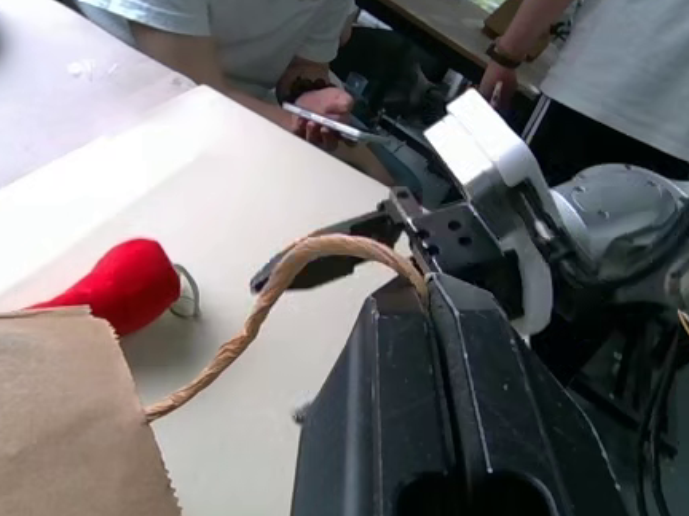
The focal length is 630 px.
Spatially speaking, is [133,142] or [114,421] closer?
[114,421]

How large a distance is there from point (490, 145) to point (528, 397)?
0.565 feet

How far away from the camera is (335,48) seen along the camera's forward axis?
1051 millimetres

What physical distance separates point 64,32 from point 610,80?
0.736m

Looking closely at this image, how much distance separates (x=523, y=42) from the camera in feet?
3.361

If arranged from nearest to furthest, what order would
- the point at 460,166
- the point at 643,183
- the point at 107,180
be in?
the point at 460,166
the point at 643,183
the point at 107,180

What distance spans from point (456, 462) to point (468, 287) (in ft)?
0.101

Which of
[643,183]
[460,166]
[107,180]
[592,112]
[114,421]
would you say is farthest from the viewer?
[592,112]

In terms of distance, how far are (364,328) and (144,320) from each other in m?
0.269

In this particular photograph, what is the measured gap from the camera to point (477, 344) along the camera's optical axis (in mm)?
72

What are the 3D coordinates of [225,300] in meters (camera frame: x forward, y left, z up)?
(0.388, 0.072, -0.026)

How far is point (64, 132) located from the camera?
1.501 ft

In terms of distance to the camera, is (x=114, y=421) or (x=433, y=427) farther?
(x=114, y=421)

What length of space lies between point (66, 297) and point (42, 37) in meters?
0.352

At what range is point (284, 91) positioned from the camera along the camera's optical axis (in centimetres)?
98.0

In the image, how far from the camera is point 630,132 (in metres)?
0.933

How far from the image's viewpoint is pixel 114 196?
42.5cm

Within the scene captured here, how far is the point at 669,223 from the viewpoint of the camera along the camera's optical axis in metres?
0.292

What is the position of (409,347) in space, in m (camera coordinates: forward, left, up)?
(0.072, -0.007, -0.010)

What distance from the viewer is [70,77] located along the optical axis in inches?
20.63

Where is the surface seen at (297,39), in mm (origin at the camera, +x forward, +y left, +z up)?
(978, 72, 337)

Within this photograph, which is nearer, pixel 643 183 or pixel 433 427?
pixel 433 427

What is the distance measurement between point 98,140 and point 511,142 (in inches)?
13.71
